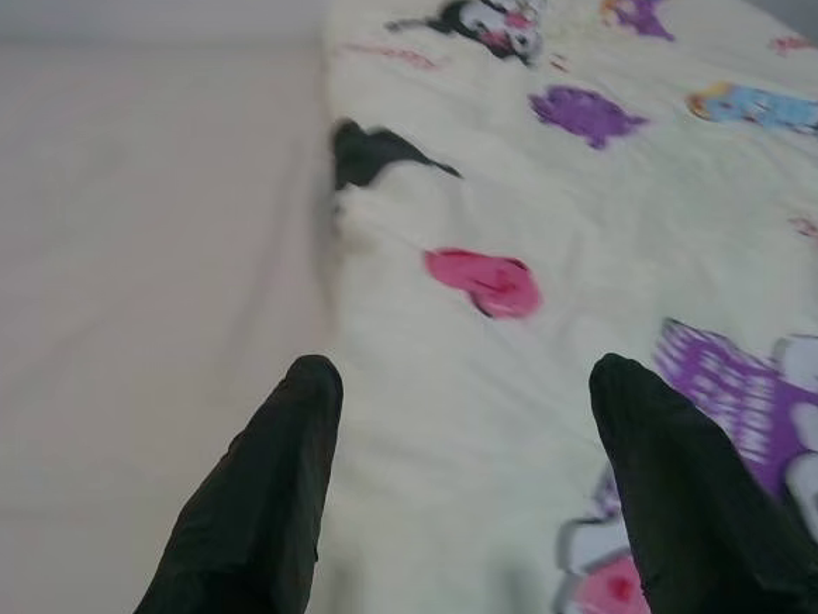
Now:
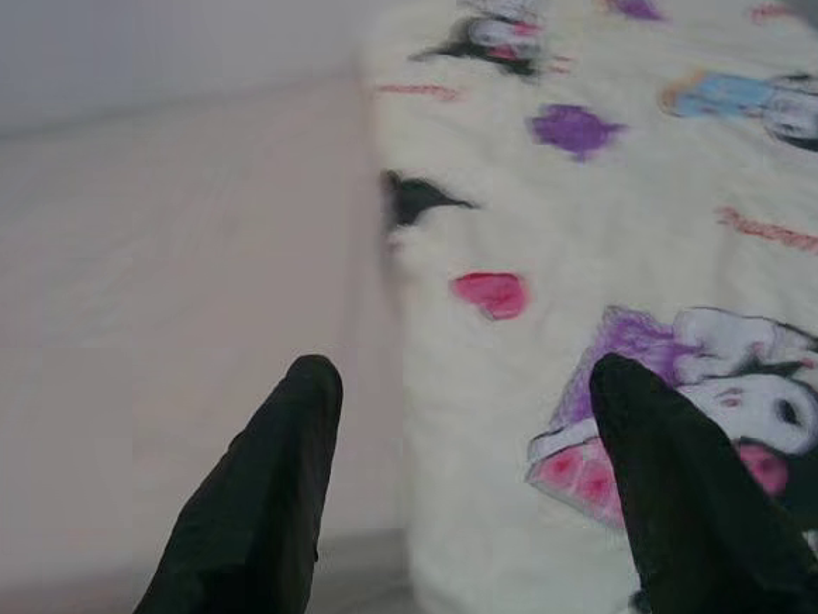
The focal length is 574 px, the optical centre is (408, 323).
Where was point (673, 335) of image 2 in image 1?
[778, 372]
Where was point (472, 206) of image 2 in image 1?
[456, 172]
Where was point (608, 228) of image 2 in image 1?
[648, 224]
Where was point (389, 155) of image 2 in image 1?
[347, 106]
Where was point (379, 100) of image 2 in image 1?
[342, 56]
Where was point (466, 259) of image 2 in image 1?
[448, 232]
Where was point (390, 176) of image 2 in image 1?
[346, 129]
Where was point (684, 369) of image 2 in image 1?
[807, 427]
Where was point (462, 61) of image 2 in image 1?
[449, 38]
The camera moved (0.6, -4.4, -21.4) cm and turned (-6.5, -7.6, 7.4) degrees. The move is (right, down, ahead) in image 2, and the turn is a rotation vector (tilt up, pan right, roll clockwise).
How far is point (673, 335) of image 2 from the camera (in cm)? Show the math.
Match in image 1: (778, 372)
Lens distortion: small
Corrected for the turn = (778, 372) rotated by (6.5, 7.6, -7.4) degrees = (896, 250)
Parallax in x = 896 - 673 = 223 px
Pixels from centre = 896 - 408 = 488 px
Depth = (focal length * move right - pixels from centre * move ahead) / parallax = (574 * 0.6 - 488 * (-21.4)) / 223 = (344.4 - (-10443.2)) / 223 = 10787.6 / 223 = 48.4 cm
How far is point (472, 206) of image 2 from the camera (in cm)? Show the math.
Match in image 1: (456, 172)
Lens distortion: small
Corrected for the turn = (456, 172) rotated by (6.5, 7.6, -7.4) degrees = (512, 86)
Parallax in y = 86 - 206 = -120 px
Pixels from centre = 86 - 323 = -237 px
Depth = (focal length * move down - pixels from centre * move ahead) / parallax = (574 * (-4.4) - (-237) * (-21.4)) / (-120) = (-2525.6 - 5071.8) / (-120) = -7597.4 / (-120) = 63.3 cm
